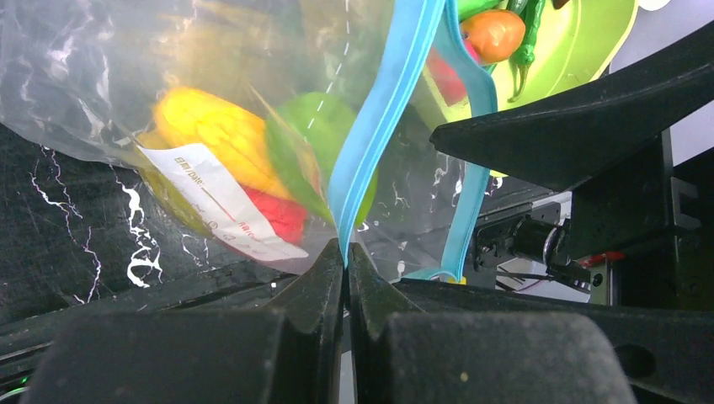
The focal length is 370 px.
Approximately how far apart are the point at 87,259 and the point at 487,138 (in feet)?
1.031

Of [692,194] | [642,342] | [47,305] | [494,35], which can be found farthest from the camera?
[494,35]

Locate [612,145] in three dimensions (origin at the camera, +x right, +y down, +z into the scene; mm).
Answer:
(109, -25, 150)

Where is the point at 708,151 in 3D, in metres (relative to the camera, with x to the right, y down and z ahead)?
(0.135, -0.020, 0.136)

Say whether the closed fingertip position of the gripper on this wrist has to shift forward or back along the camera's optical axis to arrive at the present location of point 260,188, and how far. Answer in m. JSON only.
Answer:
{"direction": "forward", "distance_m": 0.095}

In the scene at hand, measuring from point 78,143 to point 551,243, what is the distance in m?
0.545

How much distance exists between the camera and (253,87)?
32.4 centimetres

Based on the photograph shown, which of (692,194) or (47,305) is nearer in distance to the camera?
(692,194)

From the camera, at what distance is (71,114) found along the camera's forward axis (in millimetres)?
269

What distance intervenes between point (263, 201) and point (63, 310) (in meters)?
0.202

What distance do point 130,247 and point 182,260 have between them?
1.71 inches

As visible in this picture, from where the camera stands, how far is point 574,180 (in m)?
0.174

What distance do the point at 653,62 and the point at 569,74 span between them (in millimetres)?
414

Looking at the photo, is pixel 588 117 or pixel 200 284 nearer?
pixel 588 117

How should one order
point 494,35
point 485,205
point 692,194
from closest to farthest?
point 692,194 < point 494,35 < point 485,205

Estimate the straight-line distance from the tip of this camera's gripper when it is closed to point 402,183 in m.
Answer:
0.299

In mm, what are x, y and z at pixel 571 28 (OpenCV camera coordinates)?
(316, -254, 514)

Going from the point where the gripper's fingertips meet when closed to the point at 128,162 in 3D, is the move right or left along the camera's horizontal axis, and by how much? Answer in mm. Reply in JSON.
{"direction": "left", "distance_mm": 177}

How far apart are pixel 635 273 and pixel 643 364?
0.226 feet

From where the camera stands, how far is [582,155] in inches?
6.24

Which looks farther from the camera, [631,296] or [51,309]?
[51,309]

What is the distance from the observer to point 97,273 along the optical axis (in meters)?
0.299

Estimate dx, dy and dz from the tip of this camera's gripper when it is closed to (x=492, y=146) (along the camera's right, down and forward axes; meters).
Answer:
(0.068, -0.045, 0.019)

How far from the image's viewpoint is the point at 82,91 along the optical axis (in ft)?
0.885

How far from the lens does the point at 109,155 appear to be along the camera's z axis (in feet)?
0.936

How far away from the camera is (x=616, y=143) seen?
148 mm

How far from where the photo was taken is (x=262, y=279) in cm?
37.6
